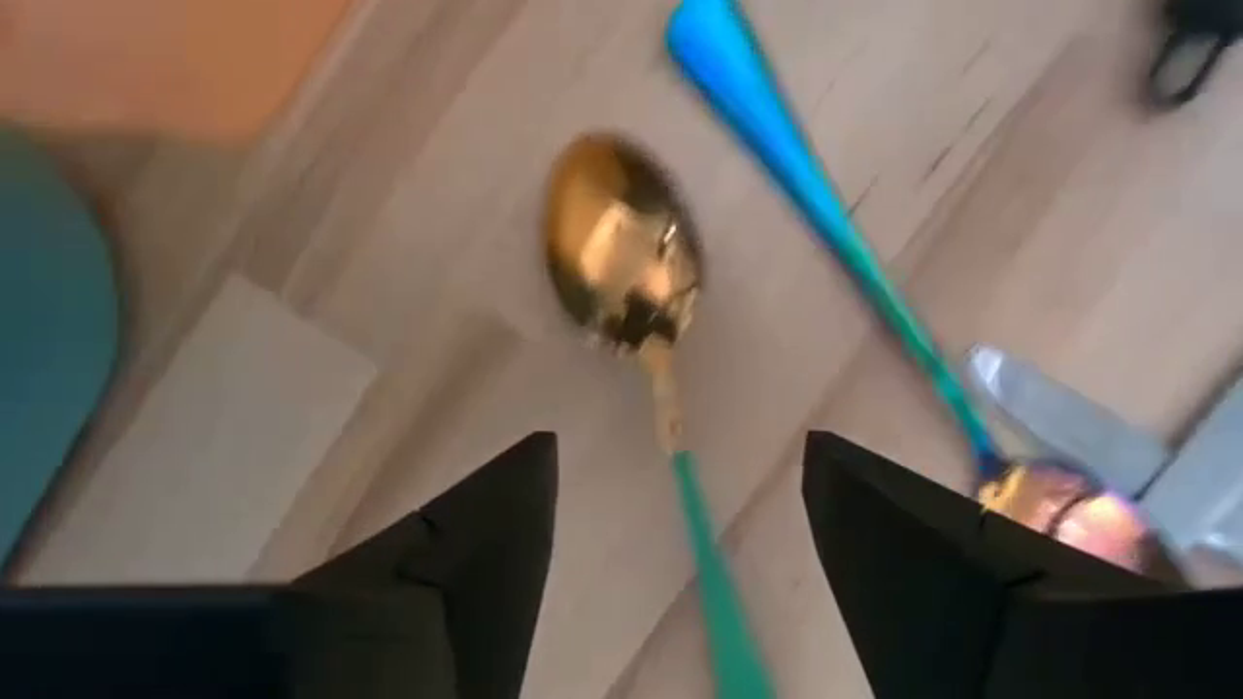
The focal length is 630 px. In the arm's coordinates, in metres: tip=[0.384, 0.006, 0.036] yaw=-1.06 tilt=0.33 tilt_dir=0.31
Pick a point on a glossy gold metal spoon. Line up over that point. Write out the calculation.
Glossy gold metal spoon: at (620, 245)
Where the gripper would land: (656, 428)
Error right in the image ~ -0.010 m
Error up in the image ~ 0.043 m
Image right, in the arm's axes = (cos(yaw), sin(yaw)) = (cos(-1.06), sin(-1.06)) = (0.489, -0.872)
Image up, in the arm's axes = (-sin(yaw), cos(yaw)) = (0.872, 0.489)
Move = error right * image right + error up * image up = -0.010 * (0.489, -0.872) + 0.043 * (0.872, 0.489) = (0.033, 0.030) m
Goal = tip + move = (0.384, 0.006) + (0.033, 0.030) = (0.417, 0.036) m
Length of the move = sqrt(0.033**2 + 0.030**2) = 0.045 m
Lined up before the move (within 0.02 m)? 0.045 >= 0.02, so no
